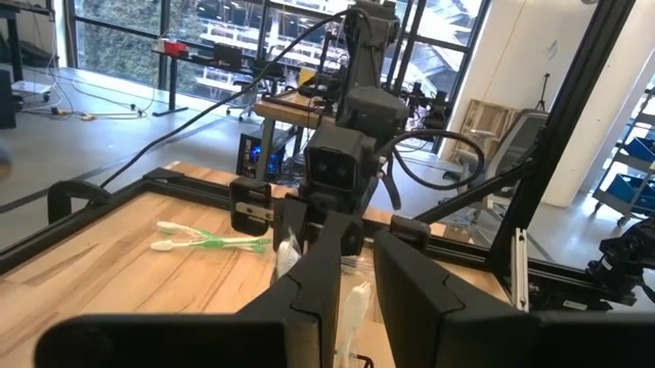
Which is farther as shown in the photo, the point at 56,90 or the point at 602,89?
the point at 56,90

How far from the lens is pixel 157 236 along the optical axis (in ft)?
1.76

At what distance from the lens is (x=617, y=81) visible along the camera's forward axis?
3428mm

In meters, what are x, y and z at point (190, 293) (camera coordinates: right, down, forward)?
(-0.185, 0.143, 0.439)

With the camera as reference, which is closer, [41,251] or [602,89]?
[41,251]

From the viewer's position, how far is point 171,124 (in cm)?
397.7

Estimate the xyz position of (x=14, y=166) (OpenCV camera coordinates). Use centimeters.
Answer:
(-223.4, -14.9, 232.6)

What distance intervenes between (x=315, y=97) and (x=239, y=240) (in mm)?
1585

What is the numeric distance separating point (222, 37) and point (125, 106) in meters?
1.47

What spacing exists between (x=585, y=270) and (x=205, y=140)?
3568 mm

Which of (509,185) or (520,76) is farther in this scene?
(520,76)

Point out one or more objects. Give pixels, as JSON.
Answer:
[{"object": "pale wrapped toothbrush", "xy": [355, 301]}]

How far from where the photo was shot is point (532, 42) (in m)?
3.67

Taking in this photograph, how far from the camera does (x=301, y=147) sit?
10.194 ft

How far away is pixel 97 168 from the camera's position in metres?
2.58

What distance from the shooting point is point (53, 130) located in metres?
3.06

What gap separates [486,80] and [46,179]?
4.31 metres

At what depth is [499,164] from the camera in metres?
2.20
